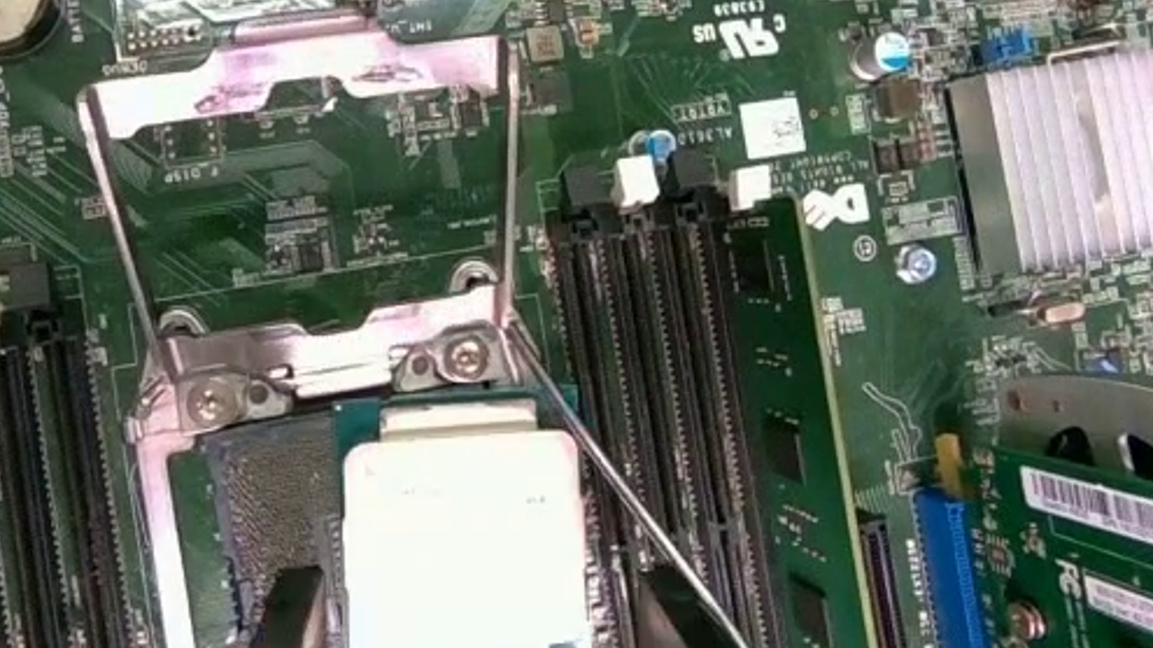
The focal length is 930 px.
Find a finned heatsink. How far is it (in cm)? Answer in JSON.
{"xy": [1070, 173], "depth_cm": 18.7}
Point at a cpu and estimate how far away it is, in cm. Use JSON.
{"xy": [464, 548], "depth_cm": 16.6}
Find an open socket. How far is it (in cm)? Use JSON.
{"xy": [269, 511], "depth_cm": 16.7}
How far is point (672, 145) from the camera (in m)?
0.177
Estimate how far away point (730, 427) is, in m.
0.179
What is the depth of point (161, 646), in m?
0.165
